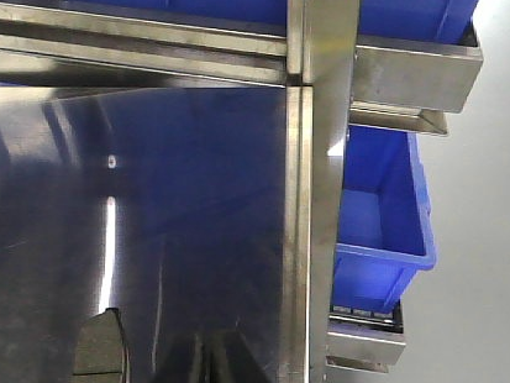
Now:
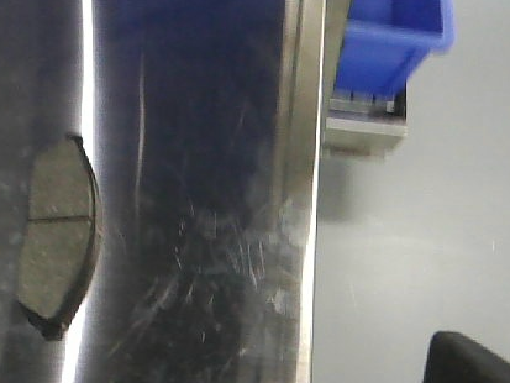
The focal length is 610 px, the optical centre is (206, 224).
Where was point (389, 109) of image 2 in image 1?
[387, 321]
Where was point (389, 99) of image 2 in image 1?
[386, 315]
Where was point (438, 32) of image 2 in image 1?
[423, 255]
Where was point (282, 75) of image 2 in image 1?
[278, 265]
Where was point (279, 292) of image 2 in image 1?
out of view
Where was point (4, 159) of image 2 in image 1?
[54, 329]
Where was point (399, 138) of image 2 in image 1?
[399, 348]
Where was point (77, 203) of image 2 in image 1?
[112, 360]
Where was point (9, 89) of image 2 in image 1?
[62, 275]
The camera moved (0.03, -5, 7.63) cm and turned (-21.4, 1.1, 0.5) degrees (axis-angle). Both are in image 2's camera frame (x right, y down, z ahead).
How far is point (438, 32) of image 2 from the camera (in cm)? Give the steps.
In image 1: (423, 255)
Lens distortion: small
Without the rotation = (423, 255) rotated by (21.4, -1.1, -0.5) degrees = (420, 19)
Shift in x = 420 − 438 = -18 px
Pixels from centre = 420 − 206 = 214 px
Depth = (focal length × move right − pixels from centre × move ahead) / shift = (610 × 0.03 − 214 × 7.63) / (-18) = (18.3 − 1632.82) / (-18) = -1614.52 / (-18) = 89.7 cm
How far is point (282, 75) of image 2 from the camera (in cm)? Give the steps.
In image 1: (278, 265)
Lens distortion: small
Without the rotation = (278, 265) rotated by (21.4, -1.1, -0.5) degrees = (268, 31)
Shift in y = 31 − 75 = -44 px
Pixels from centre = 31 − 224 = -193 px
Depth = (focal length × move down − pixels from centre × move ahead) / shift = (610 × (-5) − (-193) × 7.63) / (-44) = (-3050 − (-1472.59)) / (-44) = -1577.41 / (-44) = 35.9 cm
